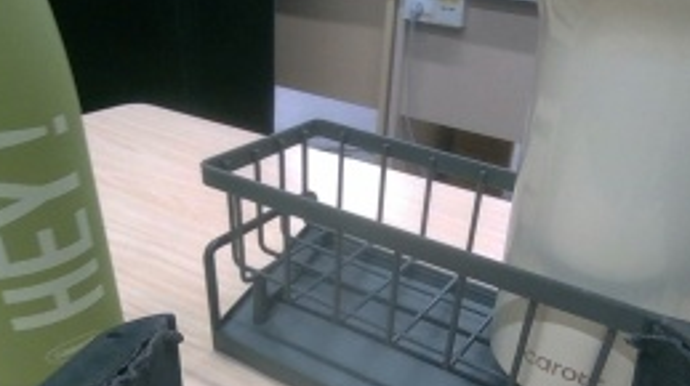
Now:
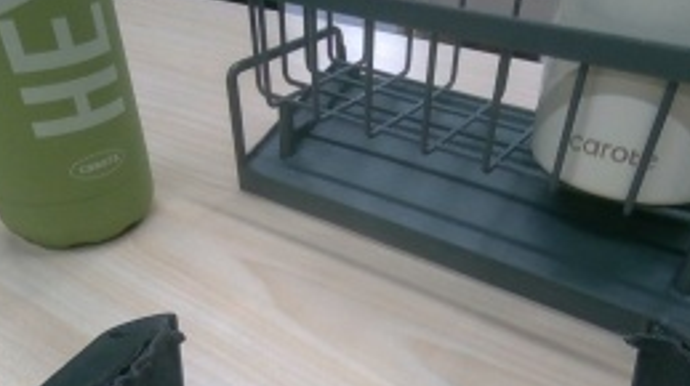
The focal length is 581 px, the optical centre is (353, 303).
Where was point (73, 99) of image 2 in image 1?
[53, 296]
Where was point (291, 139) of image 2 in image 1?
[264, 306]
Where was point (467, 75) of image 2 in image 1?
[438, 214]
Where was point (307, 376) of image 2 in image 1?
out of view
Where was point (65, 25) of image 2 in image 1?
[50, 234]
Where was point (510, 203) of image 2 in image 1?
out of view
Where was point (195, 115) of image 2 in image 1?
[175, 258]
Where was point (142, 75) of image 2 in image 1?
[125, 209]
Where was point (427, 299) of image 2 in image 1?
out of view
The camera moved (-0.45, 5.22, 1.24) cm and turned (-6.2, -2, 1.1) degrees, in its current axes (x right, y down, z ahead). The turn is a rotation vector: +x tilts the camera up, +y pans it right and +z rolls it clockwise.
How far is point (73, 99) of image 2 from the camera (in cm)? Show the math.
Same point in image 1: (53, 296)
Lens distortion: small
Without the rotation = (53, 296) rotated by (6.2, 2, -1.1) degrees = (76, 239)
Shift in y = 239 − 99 = 140 px
Pixels from centre = 239 − 303 = -64 px
Depth = (focal length × move down − pixels from centre × move ahead) / shift = (581 × 5.22 − (-64) × 1.24) / 140 = (3032.82 − (-79.36)) / 140 = 3112.18 / 140 = 22.2 cm
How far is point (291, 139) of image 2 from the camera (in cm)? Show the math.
Same point in image 1: (264, 306)
Lens distortion: small
Without the rotation = (264, 306) rotated by (6.2, 2, -1.1) degrees = (284, 245)
Shift in y = 245 − 139 = 106 px
Pixels from centre = 245 − 303 = -58 px
Depth = (focal length × move down − pixels from centre × move ahead) / shift = (581 × 5.22 − (-58) × 1.24) / 106 = (3032.82 − (-71.92)) / 106 = 3104.74 / 106 = 29.3 cm
